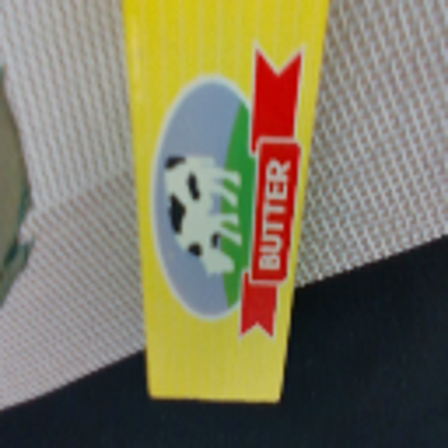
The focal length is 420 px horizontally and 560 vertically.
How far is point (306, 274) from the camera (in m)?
0.137
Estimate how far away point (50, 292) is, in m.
0.138
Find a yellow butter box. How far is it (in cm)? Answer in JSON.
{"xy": [225, 92], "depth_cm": 8.6}
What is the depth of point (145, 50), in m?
0.081
